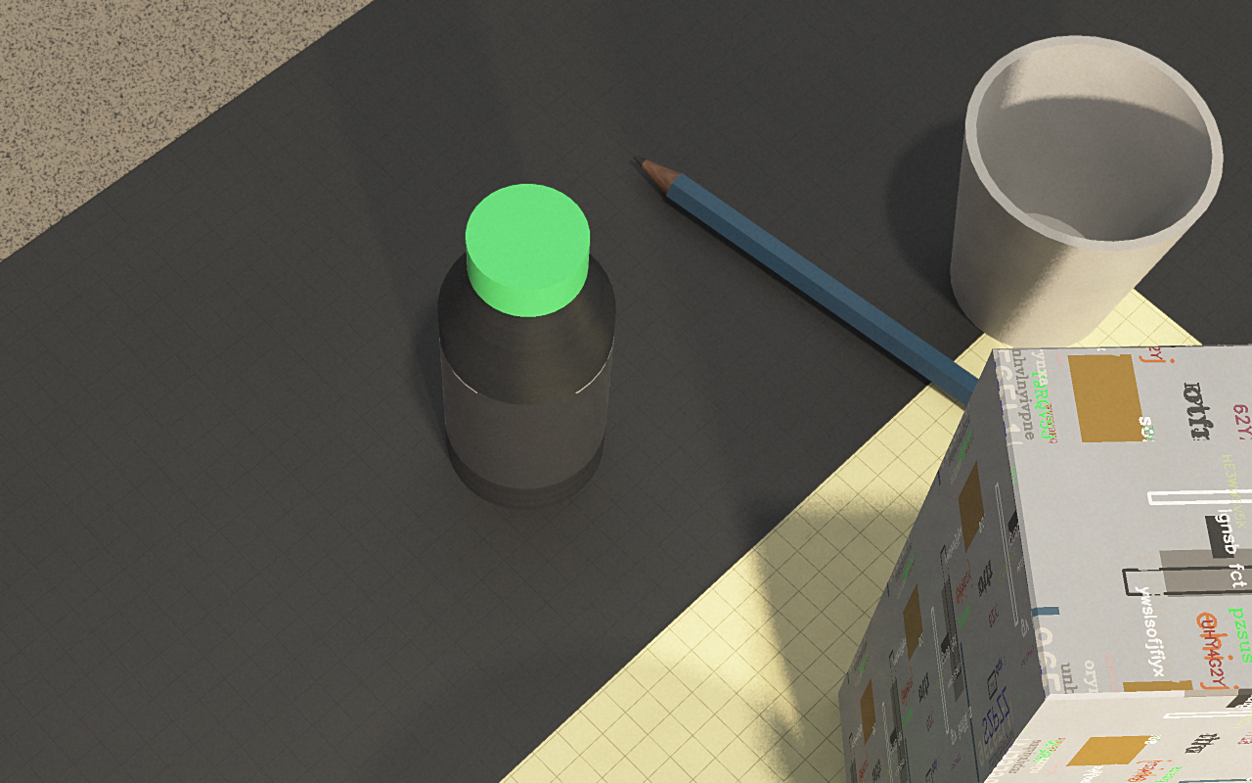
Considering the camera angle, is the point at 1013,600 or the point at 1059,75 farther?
the point at 1059,75

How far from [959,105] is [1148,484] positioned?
0.996ft

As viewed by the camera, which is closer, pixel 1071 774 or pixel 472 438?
pixel 1071 774

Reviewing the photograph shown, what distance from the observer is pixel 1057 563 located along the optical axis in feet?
1.138

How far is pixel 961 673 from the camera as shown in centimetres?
39.7

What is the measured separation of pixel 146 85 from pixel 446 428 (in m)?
0.986

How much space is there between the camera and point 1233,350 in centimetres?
36.8

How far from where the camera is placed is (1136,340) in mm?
600

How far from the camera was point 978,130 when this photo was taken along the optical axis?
21.92 inches

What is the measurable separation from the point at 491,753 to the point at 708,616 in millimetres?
72

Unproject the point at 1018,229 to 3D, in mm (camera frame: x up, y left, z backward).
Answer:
(44, -106, -532)

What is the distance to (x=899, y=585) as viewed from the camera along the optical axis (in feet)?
1.497

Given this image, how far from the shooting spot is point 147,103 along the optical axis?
4.779 ft

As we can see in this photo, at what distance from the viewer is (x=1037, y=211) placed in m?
0.613

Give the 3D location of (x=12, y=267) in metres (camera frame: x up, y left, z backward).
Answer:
(0.037, 0.184, -0.592)

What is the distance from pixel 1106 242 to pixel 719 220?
0.414ft

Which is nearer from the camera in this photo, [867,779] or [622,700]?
[867,779]

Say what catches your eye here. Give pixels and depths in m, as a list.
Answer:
- bottle [526, 350]: 0.489 m
